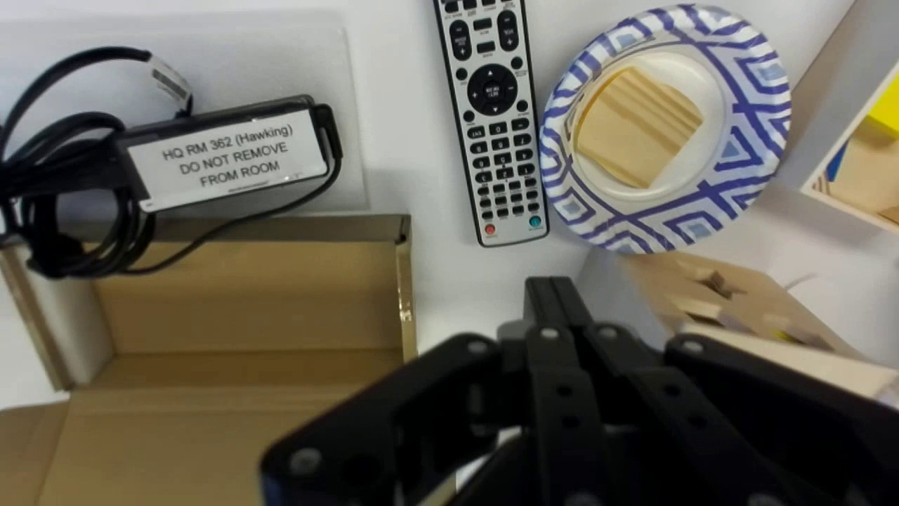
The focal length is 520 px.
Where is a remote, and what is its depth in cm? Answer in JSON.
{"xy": [482, 23], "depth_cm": 30.2}
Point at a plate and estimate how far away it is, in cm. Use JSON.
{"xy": [694, 44], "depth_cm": 31.0}
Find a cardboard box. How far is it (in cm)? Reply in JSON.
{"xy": [204, 352], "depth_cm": 41.1}
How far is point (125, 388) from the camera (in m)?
0.375
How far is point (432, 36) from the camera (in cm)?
31.9
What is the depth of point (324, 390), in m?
0.383
